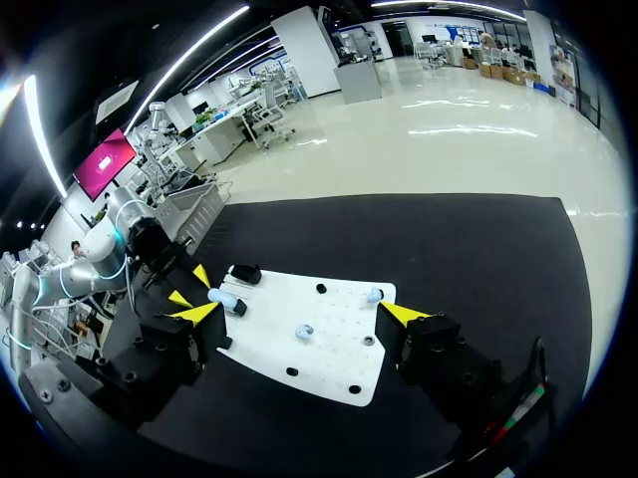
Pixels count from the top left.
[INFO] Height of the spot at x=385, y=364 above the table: 0.0 cm
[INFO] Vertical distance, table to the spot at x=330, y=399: 0.0 cm
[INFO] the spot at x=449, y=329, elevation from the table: 17.6 cm
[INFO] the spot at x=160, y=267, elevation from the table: 10.7 cm
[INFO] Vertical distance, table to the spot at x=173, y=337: 21.5 cm
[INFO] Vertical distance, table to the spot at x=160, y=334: 21.7 cm
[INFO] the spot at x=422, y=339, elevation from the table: 18.0 cm
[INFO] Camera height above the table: 26.0 cm
